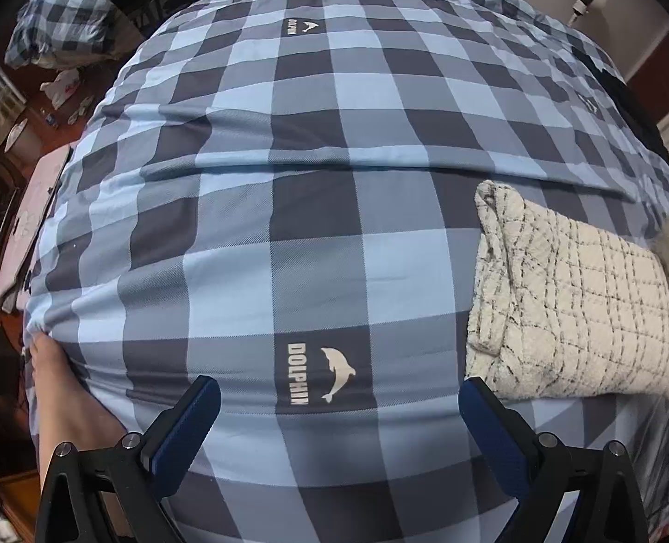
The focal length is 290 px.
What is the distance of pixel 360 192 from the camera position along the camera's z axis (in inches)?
10.44

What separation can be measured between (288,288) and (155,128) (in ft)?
0.964

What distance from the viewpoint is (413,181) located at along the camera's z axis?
27.1 centimetres

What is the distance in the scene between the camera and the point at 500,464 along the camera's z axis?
60mm

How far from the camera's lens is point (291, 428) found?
20.7 centimetres

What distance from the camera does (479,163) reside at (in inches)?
10.90

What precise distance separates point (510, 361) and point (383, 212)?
18.0 cm

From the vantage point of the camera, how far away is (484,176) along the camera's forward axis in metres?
0.278

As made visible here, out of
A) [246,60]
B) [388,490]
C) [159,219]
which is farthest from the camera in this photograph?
[246,60]

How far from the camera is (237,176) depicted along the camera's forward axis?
26.9 centimetres

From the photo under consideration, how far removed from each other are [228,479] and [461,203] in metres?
0.352

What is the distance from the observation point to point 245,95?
0.304 metres

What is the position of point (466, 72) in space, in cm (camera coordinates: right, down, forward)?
(20.5, -32.2, 33.8)

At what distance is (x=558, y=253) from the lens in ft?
0.783

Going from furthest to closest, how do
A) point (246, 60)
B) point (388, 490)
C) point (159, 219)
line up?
point (246, 60)
point (159, 219)
point (388, 490)

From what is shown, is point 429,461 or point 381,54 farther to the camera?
point 381,54

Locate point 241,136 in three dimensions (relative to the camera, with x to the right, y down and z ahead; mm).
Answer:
(-103, -152, 282)

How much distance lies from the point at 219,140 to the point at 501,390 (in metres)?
0.382

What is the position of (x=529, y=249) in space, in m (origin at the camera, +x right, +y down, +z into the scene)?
(0.195, -0.026, 0.239)

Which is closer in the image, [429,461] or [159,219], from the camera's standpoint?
[429,461]

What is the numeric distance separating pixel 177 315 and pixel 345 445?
0.186 m

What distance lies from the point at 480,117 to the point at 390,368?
337 mm
